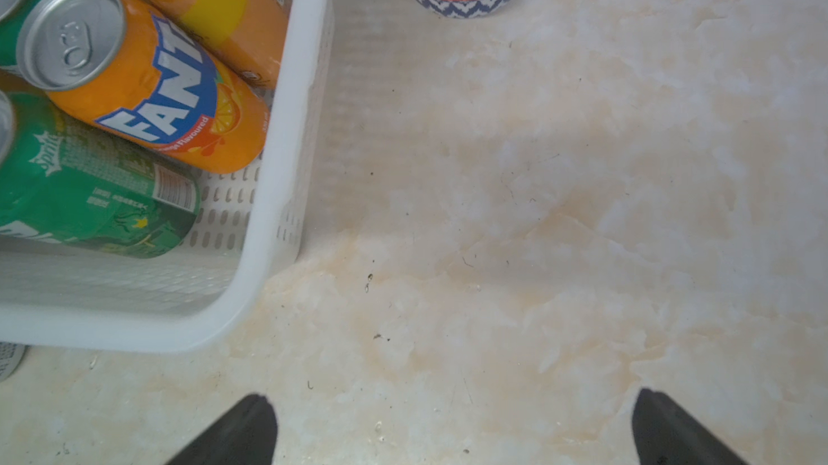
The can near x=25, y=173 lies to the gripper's left.
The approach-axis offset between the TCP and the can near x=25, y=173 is 0.086 m.
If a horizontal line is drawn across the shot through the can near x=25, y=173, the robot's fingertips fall below it.
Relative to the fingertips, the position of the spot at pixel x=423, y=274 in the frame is higher.
